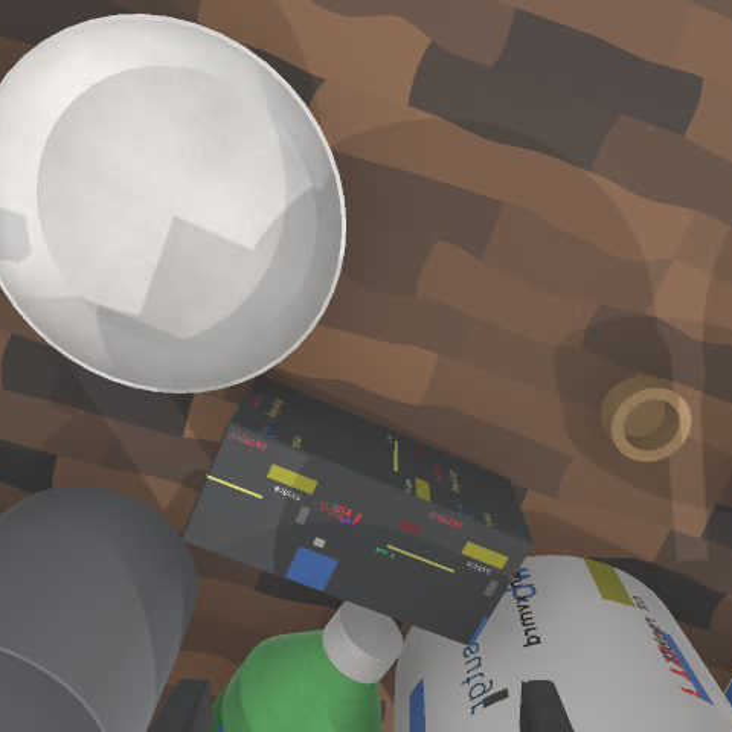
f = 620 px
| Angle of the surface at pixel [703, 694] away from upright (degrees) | 1 |
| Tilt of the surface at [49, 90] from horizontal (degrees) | 48 |
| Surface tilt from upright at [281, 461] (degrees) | 90 |
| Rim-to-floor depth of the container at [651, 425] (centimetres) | 1.3 |
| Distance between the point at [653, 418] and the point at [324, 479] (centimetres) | 14.0 |
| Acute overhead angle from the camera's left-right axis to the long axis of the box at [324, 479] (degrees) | 24 |
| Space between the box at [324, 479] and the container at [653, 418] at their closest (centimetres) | 4.4 |
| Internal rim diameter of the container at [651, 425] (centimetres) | 2.2 |
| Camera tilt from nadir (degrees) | 18 |
